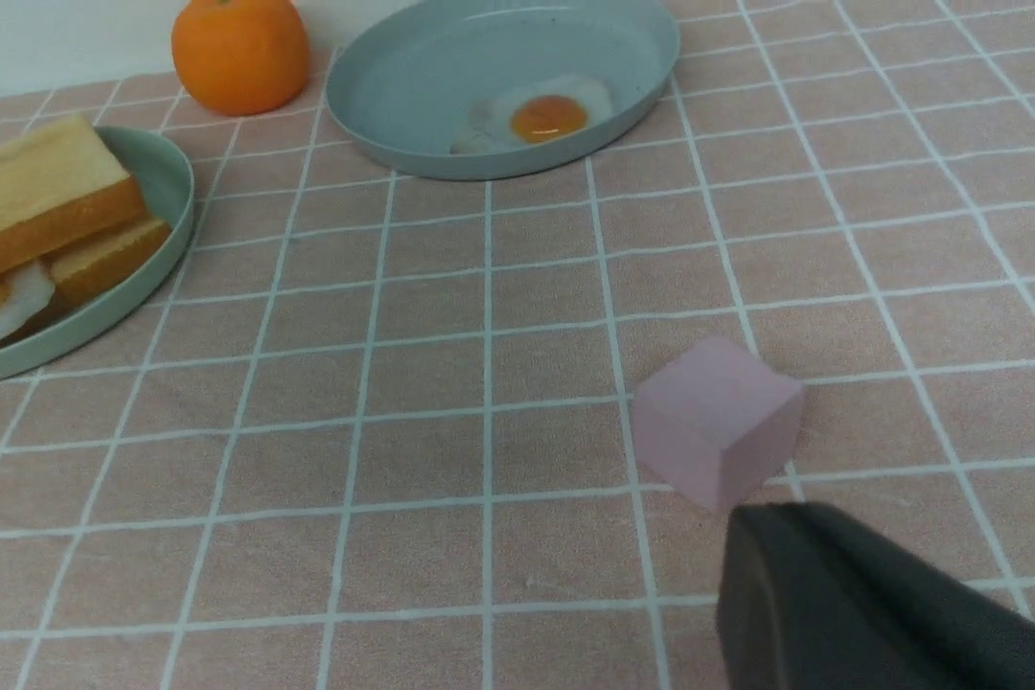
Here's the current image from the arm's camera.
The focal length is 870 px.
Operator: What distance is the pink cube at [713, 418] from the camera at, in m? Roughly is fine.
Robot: Approximately 0.25 m.
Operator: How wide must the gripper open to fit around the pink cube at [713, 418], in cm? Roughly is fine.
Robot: Approximately 5 cm.
